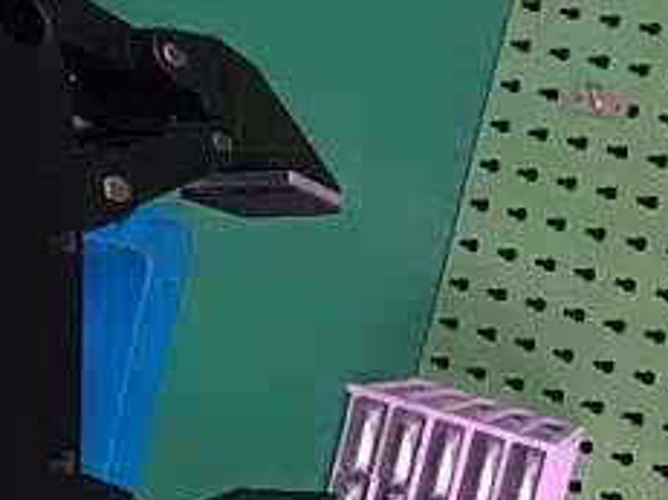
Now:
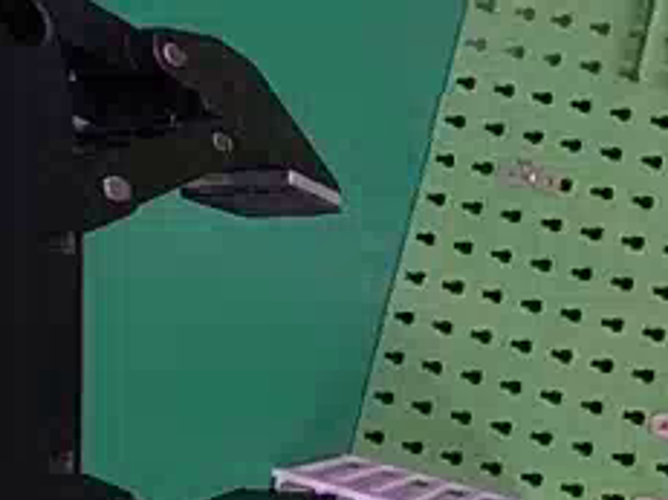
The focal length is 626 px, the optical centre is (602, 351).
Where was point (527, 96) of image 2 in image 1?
[594, 19]
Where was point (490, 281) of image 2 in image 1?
[554, 209]
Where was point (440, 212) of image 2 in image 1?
[505, 139]
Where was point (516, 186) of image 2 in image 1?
[582, 112]
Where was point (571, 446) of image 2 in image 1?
[632, 375]
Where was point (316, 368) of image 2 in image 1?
[388, 288]
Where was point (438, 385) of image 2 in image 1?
[502, 312]
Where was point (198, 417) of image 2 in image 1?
[283, 323]
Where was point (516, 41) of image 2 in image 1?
out of view
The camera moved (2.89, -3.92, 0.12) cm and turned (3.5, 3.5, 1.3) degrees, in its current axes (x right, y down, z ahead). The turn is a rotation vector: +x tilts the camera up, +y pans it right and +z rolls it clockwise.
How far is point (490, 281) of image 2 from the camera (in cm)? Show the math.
Match in image 1: (554, 209)
Lens distortion: small
With the camera's turn undone = (554, 209) rotated by (-3.5, -3.5, -1.3) degrees = (513, 249)
Shift in y = 249 - 281 = -32 px
Pixels from centre = 249 - 351 = -102 px
Depth = (focal length · move down - pixels from centre · move ahead) / shift = (626 · (-3.92) - (-102) · 0.12) / (-32) = (-2453.92 - (-12.24)) / (-32) = -2441.68 / (-32) = 76.3 cm
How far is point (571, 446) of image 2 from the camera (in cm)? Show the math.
Match in image 1: (632, 375)
Lens distortion: small
With the camera's turn undone = (632, 375) rotated by (-3.5, -3.5, -1.3) degrees = (595, 413)
Shift in y = 413 - 446 = -33 px
Pixels from centre = 413 - 351 = 62 px
Depth = (focal length · move down - pixels from centre · move ahead) / shift = (626 · (-3.92) - 62 · 0.12) / (-33) = (-2453.92 - 7.44) / (-33) = -2461.36 / (-33) = 74.6 cm
